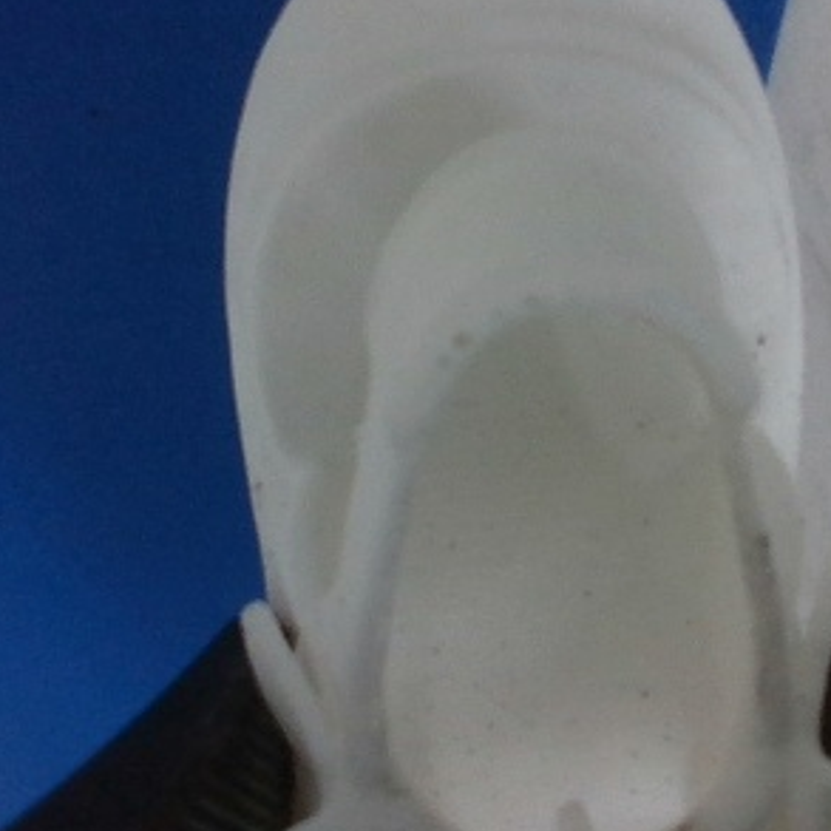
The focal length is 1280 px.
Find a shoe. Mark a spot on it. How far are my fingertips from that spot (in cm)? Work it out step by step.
Where the fingertips would meet: at (554, 744), depth ≈ 11.9 cm
Shoe: at (526, 435), depth ≈ 14.3 cm
Ahead = object depth − fingertip depth = 14.3 − 11.9 = 2.4 cm
Right of the fingertips ≈ -0.2 cm
Down from the fingertips ≈ -2.8 cm
Straight-line distance = √(ahead² + right² + down²) = √(2.4² + (-0.2)² + (-2.8)²) = 3.7 cm
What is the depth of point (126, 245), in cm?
15.8
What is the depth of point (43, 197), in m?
0.15
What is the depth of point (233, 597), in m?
0.18
